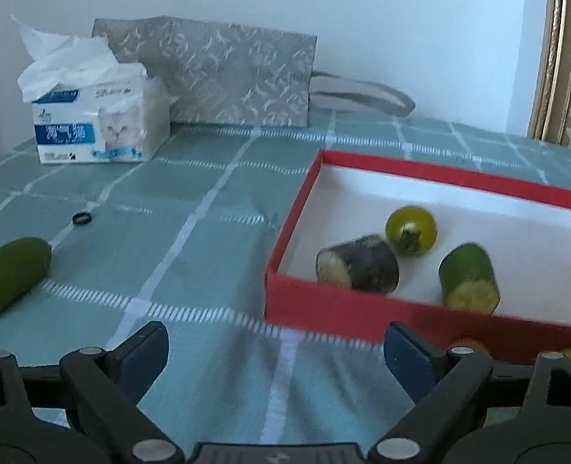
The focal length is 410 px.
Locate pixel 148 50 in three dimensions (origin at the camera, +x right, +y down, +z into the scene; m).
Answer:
(-0.169, -0.223, 0.459)

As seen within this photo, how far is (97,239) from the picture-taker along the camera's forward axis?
0.278 metres

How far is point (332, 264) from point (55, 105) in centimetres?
33.4

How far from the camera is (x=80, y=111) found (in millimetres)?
368

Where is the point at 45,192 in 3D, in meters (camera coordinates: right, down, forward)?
(-0.219, -0.036, 0.335)

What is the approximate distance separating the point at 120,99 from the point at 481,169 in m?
0.401

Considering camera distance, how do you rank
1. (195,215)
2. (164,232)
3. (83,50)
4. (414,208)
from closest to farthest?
(414,208)
(164,232)
(195,215)
(83,50)

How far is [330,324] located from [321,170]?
18.3 cm

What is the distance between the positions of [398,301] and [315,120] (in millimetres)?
403

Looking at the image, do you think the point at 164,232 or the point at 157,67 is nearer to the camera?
the point at 164,232

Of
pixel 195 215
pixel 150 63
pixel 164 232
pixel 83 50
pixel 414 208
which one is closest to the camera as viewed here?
pixel 414 208

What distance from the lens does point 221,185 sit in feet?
1.192

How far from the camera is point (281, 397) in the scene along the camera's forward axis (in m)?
0.178

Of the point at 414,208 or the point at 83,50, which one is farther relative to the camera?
the point at 83,50

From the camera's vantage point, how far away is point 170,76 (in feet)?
1.554

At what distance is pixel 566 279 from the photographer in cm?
26.0

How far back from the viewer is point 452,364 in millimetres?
100

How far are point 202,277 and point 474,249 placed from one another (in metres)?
0.164

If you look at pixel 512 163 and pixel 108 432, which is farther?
pixel 512 163

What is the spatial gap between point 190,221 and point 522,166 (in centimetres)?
41.6

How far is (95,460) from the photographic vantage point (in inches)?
2.12

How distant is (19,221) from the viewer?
29.0 centimetres

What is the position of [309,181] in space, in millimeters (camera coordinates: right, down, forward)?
(18, -38, 313)
